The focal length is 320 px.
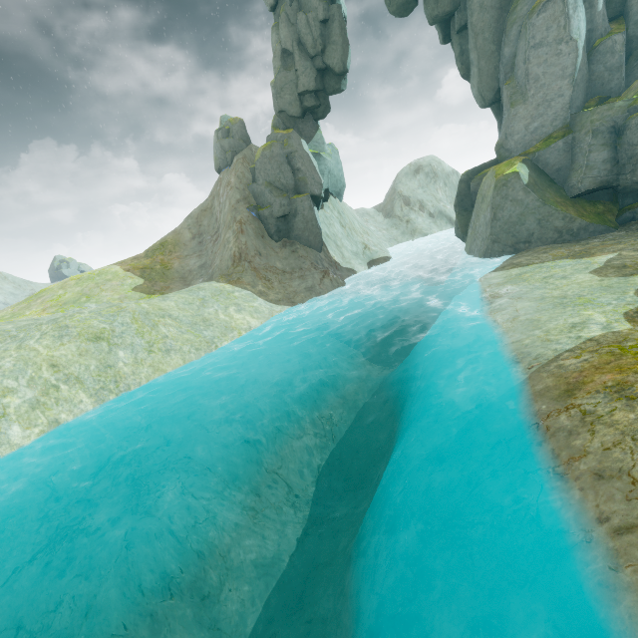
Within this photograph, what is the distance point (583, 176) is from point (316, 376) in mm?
19498

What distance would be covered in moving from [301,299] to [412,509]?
62.2 feet

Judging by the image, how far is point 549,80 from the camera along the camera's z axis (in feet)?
65.3

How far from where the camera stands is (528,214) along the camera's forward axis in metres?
19.8

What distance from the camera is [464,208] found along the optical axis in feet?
94.2

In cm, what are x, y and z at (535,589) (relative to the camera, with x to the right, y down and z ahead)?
(291, 363, 428)

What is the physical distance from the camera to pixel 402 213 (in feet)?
180

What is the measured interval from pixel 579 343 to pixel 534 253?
1307 cm

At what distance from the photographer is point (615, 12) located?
2094 centimetres

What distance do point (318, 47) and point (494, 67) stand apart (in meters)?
15.1

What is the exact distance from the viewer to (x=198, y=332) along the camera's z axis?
18.8m

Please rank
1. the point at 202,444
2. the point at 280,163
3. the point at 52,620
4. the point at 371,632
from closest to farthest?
the point at 371,632, the point at 52,620, the point at 202,444, the point at 280,163

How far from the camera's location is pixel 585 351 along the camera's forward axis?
7246mm

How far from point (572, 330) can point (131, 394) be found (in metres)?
17.1

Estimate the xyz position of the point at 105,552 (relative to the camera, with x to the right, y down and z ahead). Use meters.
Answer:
(-6.31, 6.90, 9.41)

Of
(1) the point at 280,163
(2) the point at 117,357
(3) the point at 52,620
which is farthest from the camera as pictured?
(1) the point at 280,163

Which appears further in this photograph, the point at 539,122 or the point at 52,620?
the point at 539,122

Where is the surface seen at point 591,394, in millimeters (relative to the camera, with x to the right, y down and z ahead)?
(5028, 1388, 5883)

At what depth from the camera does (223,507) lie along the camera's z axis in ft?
37.9

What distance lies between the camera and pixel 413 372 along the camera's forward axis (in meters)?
14.9

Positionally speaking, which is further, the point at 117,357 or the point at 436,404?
the point at 117,357

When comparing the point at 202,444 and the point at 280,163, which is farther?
the point at 280,163

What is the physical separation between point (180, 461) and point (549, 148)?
26.7 metres
